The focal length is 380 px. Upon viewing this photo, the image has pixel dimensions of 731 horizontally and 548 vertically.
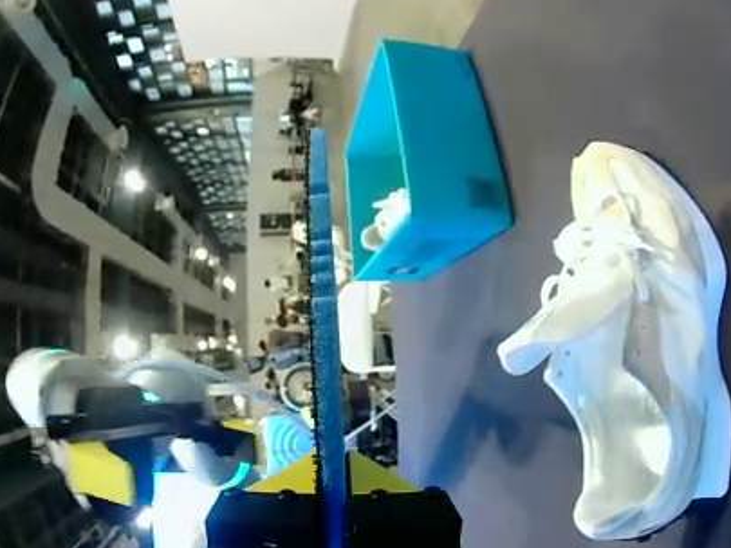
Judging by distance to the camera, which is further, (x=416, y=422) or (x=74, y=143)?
(x=74, y=143)

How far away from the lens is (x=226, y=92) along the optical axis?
6.72 metres

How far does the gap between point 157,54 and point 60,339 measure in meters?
5.37

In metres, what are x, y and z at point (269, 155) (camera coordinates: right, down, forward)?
(-1.857, -2.387, 7.158)

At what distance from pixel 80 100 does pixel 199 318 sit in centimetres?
510.2

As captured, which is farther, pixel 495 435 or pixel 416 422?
pixel 416 422

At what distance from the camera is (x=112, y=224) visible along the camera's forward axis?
238.84 inches

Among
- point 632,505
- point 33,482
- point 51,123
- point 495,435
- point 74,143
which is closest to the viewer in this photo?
point 632,505

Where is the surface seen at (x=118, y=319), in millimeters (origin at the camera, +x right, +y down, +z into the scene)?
(-4782, 795, 6217)

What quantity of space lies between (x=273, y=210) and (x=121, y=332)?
12.808ft

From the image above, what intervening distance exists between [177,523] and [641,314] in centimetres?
205.9

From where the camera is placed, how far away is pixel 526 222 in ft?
1.42

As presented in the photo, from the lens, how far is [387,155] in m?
0.84

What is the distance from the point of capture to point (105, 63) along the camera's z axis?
5113mm

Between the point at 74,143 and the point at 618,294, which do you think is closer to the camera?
the point at 618,294

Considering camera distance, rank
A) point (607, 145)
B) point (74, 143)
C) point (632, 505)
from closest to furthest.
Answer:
1. point (632, 505)
2. point (607, 145)
3. point (74, 143)

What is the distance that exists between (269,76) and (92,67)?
3.46 metres

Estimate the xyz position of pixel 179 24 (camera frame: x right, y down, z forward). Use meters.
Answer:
(-2.828, -4.131, 4.600)

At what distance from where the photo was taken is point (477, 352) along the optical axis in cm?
55.0

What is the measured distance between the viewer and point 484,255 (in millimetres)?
534

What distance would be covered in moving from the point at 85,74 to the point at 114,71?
883 millimetres

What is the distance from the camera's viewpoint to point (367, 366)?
5.712 ft

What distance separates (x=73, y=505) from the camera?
4.11 metres
